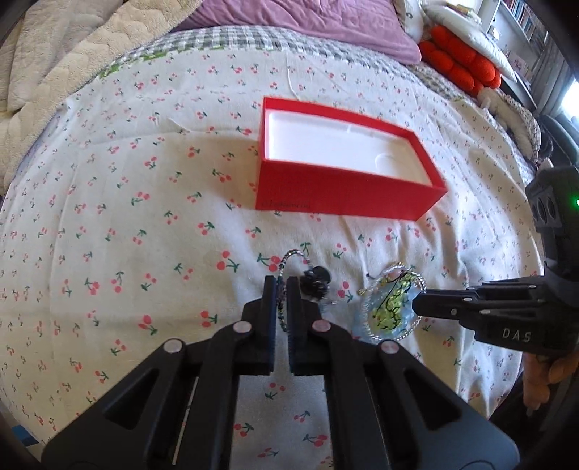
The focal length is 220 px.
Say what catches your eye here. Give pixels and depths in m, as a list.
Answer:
- cherry-print bedsheet (126, 217): 0.159 m
- open red box (339, 188): 0.166 m

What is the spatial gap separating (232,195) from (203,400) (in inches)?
6.44

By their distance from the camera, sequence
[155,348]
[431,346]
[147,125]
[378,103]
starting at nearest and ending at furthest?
[155,348], [431,346], [147,125], [378,103]

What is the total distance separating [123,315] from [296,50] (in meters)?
0.454

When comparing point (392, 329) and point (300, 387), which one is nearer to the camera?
point (300, 387)

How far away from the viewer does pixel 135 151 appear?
0.190 meters

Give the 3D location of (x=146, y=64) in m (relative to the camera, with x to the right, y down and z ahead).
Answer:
(-0.214, -0.262, 0.235)

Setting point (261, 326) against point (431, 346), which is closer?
point (261, 326)

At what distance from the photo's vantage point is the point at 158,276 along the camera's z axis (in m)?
0.144

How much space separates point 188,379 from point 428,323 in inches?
8.00

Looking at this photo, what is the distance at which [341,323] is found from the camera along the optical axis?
154 millimetres

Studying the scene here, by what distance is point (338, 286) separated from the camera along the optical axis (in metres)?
0.168

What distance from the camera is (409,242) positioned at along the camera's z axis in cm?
19.8

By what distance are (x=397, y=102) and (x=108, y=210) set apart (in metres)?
0.488

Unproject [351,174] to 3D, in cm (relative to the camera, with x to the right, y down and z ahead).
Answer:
(5.1, -3.9, 15.2)

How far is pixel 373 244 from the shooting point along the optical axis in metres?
0.188

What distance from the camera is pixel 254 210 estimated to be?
0.187m

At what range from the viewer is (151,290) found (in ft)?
0.454
